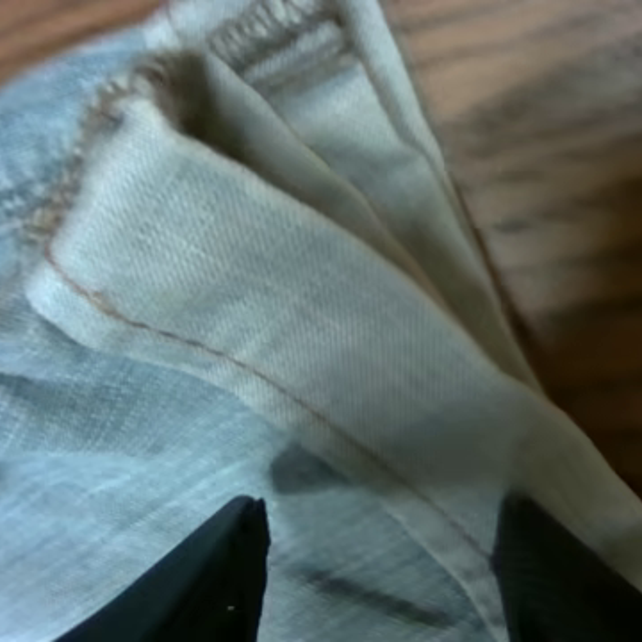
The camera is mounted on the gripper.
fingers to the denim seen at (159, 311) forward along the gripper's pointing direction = 1.7 cm
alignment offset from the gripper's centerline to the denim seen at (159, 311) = 3.7 cm to the left, 3.2 cm up
